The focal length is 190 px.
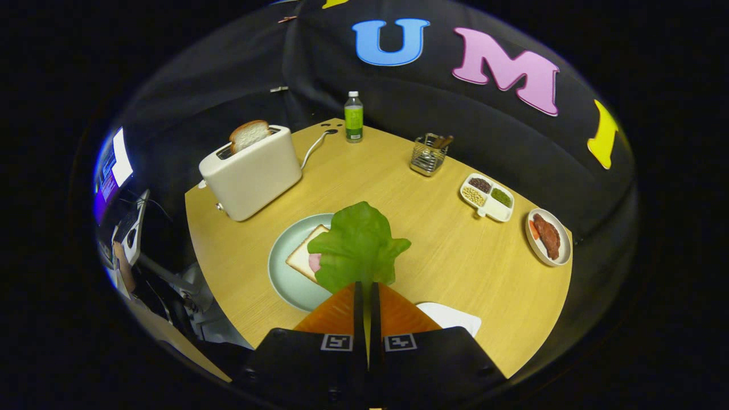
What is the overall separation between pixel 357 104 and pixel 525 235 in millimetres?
643

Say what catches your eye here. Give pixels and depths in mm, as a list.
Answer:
- plate (283, 271): 271 mm
- bread (303, 256): 276 mm

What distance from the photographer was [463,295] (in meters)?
0.26

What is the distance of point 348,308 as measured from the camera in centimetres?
10.0

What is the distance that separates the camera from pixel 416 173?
490mm

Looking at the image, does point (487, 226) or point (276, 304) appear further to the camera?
point (487, 226)

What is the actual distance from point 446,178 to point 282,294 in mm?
487

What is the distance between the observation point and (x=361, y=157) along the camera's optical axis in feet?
1.77

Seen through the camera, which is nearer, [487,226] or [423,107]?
[487,226]

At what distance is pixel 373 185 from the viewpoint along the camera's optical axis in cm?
45.1

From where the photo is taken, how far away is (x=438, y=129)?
1.834 ft

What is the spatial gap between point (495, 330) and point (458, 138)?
627mm

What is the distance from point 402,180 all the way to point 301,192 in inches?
10.06

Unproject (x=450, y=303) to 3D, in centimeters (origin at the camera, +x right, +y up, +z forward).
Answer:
(13.4, -17.3, 25.4)

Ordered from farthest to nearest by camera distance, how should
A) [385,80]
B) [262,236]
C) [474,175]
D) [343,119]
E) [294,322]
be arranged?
[343,119]
[385,80]
[474,175]
[262,236]
[294,322]

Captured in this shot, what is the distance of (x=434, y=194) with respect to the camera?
0.43 meters

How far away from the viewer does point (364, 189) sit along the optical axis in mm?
440

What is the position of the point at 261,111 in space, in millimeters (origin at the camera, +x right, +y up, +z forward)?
(-589, 627, 745)
